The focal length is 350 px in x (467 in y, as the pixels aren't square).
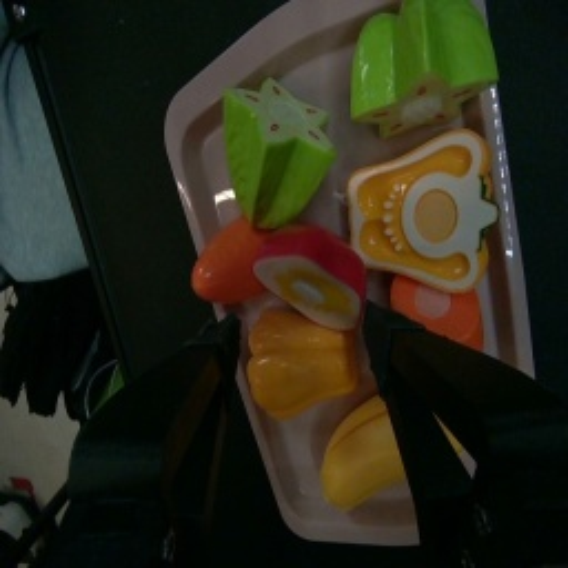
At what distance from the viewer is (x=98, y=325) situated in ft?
2.246

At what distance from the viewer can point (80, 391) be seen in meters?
0.705

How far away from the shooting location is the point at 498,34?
14.8 cm

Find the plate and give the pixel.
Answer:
(329,56)
